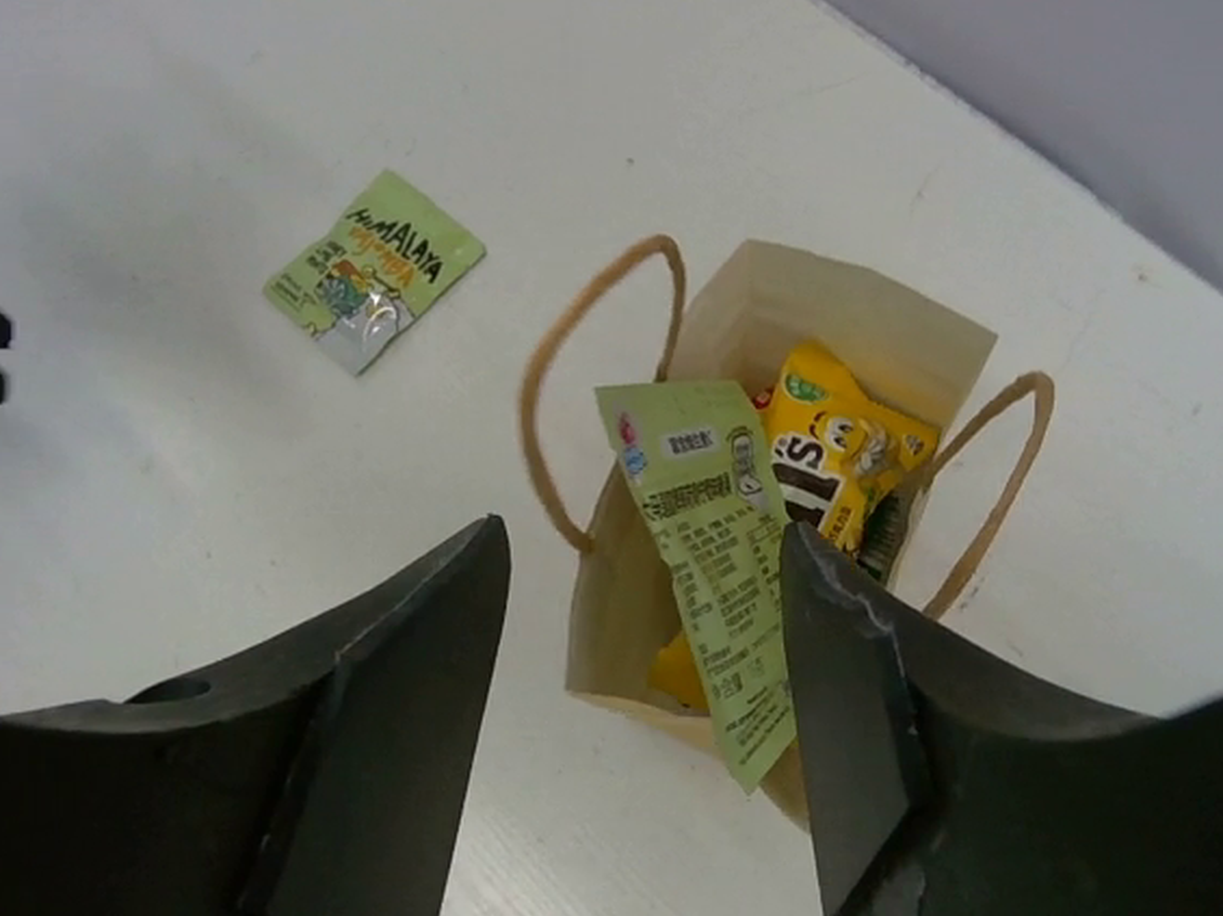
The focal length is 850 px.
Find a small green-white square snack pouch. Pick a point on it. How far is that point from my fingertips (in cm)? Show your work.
Where the fingertips would meet: at (642, 542), depth ≈ 14.9 cm
Small green-white square snack pouch: at (397, 252), depth ≈ 50.4 cm
Ahead = object depth - fingertip depth = 50.4 - 14.9 = 35.5 cm
Right of the fingertips ≈ -16.1 cm
Down from the fingertips ≈ -13.3 cm
Distance = sqrt(ahead^2 + right^2 + down^2) = sqrt(35.5^2 + (-16.1)^2 + (-13.3)^2) = 41.2 cm
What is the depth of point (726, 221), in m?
0.502
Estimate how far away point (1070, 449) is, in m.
0.446
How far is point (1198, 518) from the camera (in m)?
0.431
